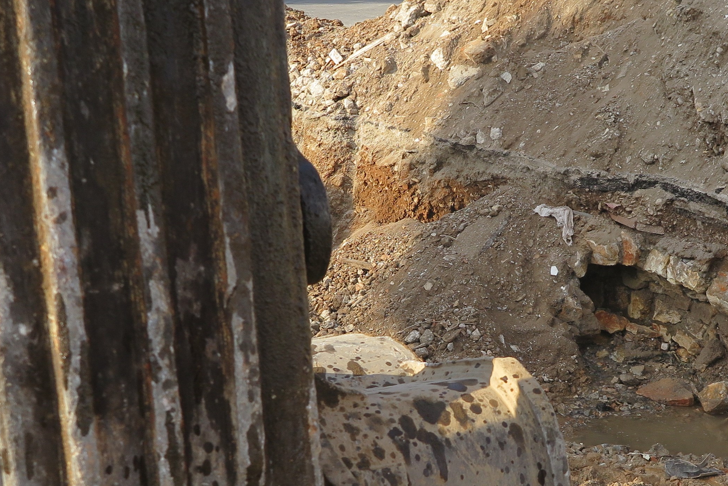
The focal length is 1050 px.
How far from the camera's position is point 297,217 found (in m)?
1.57

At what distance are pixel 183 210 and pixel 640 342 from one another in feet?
22.0

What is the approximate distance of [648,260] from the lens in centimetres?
748

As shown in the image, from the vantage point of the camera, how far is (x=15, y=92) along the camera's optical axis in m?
1.36

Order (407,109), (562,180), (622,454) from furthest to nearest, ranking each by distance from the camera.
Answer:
(407,109) > (562,180) > (622,454)

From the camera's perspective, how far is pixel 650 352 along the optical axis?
7.60 metres

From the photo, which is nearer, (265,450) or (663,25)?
(265,450)

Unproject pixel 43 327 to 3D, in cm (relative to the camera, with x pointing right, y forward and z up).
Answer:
(-40, 140, -11)

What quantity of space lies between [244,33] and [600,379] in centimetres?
641

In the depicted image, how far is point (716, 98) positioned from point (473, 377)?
624 centimetres

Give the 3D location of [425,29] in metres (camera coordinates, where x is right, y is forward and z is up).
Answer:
(0.64, 10.77, 2.15)

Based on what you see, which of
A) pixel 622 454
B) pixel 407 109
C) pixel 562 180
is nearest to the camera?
pixel 622 454

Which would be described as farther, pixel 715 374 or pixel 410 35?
pixel 410 35

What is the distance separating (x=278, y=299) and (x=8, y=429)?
394mm

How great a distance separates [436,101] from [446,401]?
7.72 metres

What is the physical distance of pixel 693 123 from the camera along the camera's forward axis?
7.77 meters

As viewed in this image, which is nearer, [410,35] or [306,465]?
[306,465]

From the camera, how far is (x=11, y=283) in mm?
1378

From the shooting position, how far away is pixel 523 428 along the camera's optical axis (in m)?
2.06

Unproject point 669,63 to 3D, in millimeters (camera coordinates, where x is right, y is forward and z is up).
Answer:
(2431, 8256, 1429)

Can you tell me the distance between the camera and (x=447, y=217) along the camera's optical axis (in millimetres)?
8699

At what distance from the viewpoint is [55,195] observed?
53.9 inches

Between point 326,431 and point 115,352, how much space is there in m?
0.62
